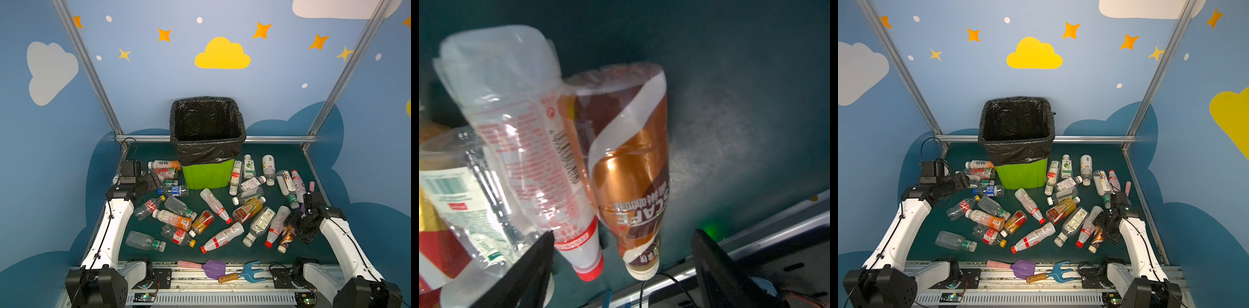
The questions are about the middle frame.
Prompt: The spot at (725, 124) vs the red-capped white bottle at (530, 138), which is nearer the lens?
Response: The red-capped white bottle at (530, 138).

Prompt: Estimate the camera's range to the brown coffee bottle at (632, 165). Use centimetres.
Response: 8.5 cm.

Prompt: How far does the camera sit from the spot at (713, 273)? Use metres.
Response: 0.078 m.

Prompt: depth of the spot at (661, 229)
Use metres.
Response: 0.178 m.

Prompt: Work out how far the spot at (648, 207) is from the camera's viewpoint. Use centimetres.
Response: 9.9 cm.

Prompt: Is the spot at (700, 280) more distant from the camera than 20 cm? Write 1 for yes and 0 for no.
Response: 0

